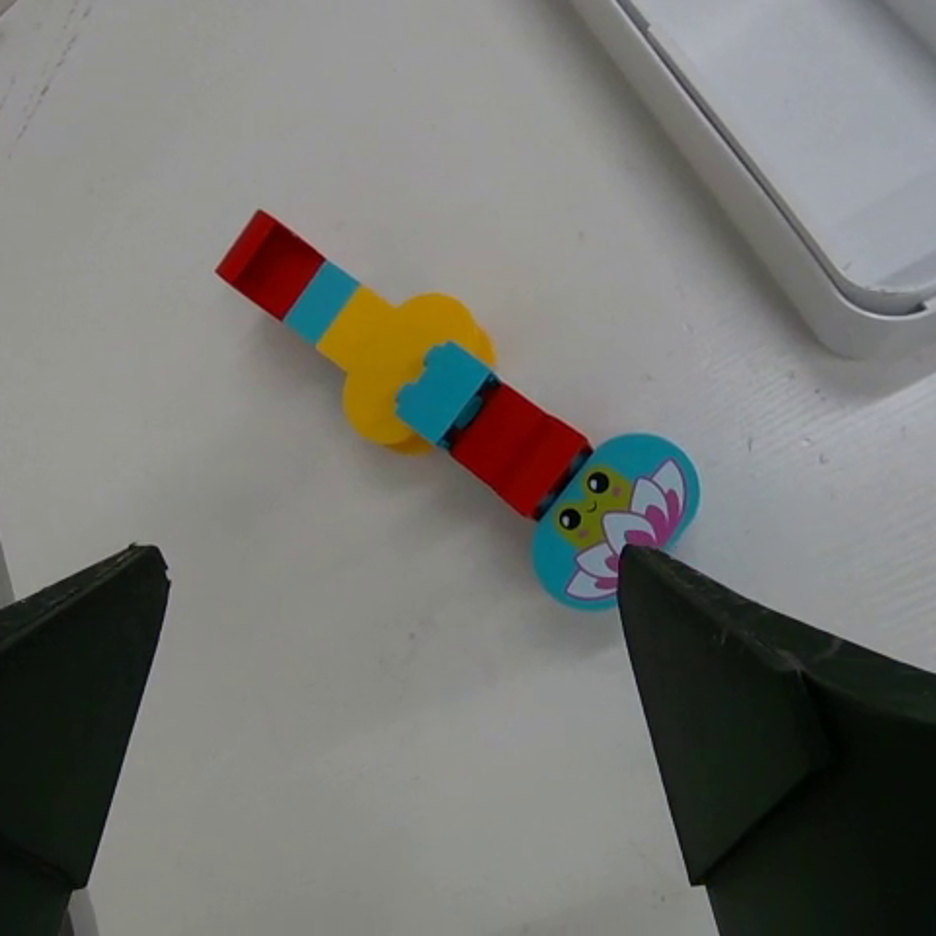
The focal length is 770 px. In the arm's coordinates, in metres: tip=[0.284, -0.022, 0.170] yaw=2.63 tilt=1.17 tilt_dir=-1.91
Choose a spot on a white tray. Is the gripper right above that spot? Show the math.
White tray: at (858, 131)
Where the gripper would land: (562, 612)
Offset right in the image ≈ 0.121 m
Offset up in the image ≈ 0.165 m
Image right, in the arm's axes = (cos(yaw), sin(yaw)) = (cos(2.63), sin(2.63)) = (-0.872, 0.490)
Image up, in the arm's axes = (-sin(yaw), cos(yaw)) = (-0.490, -0.872)
Move = offset right * image right + offset up * image up = 0.121 * (-0.872, 0.490) + 0.165 * (-0.490, -0.872) = (-0.186, -0.085) m
Goal = tip + move = (0.284, -0.022) + (-0.186, -0.085) = (0.098, -0.107) m
Distance to move = sqrt((-0.186)^2 + (-0.085)^2) = 0.205 m
Lined up (within 0.02 m)? 0.205 >= 0.02, so no
